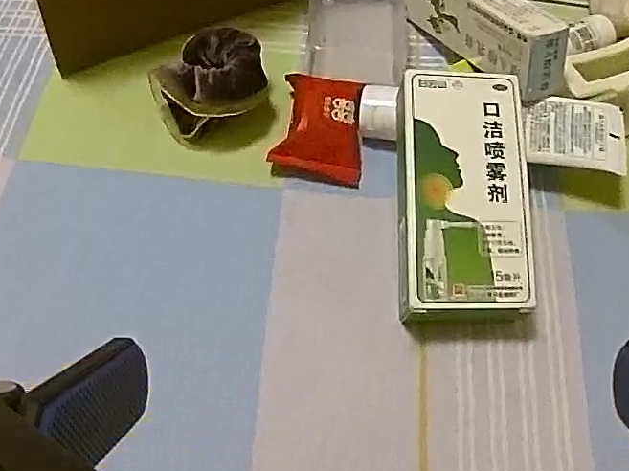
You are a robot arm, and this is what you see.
Question: Where should a robot be, left or right of the dark scrunchie, to push it away from the side edge of the picture it's nearest?
Answer: left

Question: If the camera pans left, will the dark scrunchie drift toward the middle of the frame?
Answer: yes

